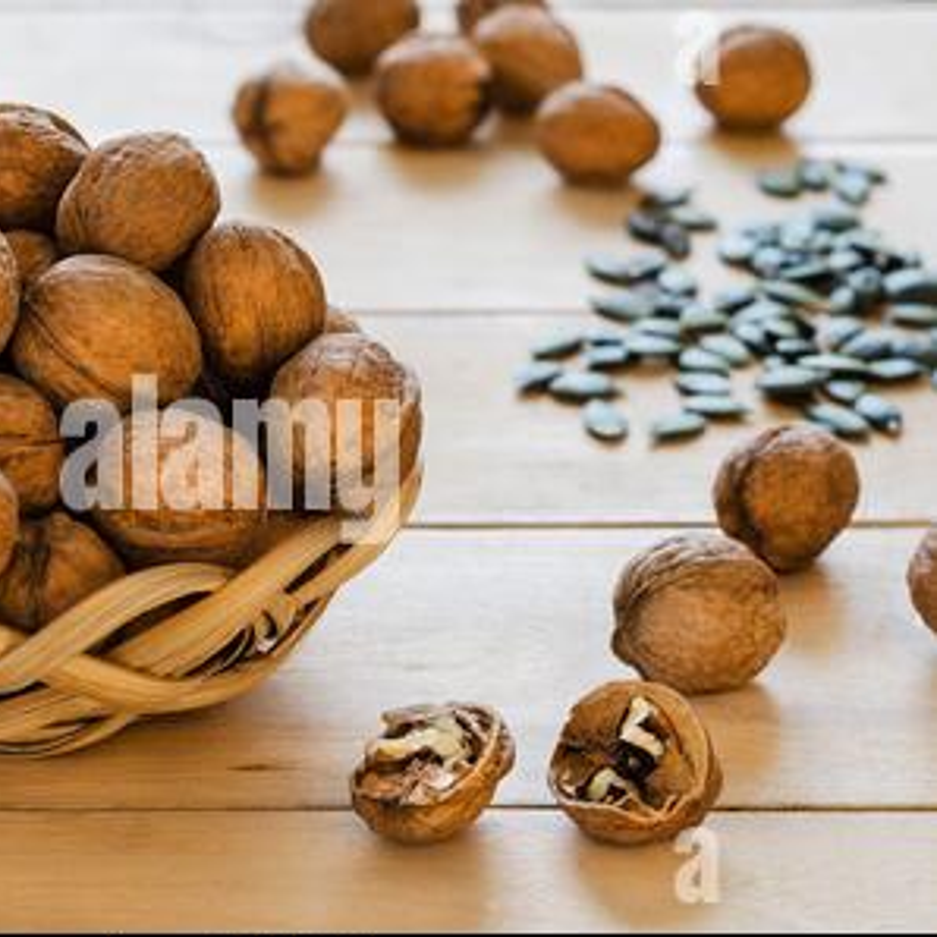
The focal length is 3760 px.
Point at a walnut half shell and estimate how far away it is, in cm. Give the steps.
Pixel: (633, 765)
Edge pixels: (561, 734), (715, 797)
Apparent size = sqrt((715 - 561)**2 + (797 - 734)**2) = 166 px
Physical size ~ 3.5 cm
Distance from the camera = focal length * physical size / apparent size = 3760 * 3.5 / 166 = 79.3 cm
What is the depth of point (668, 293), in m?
1.03
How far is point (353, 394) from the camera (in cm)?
79.0
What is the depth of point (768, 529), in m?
0.88
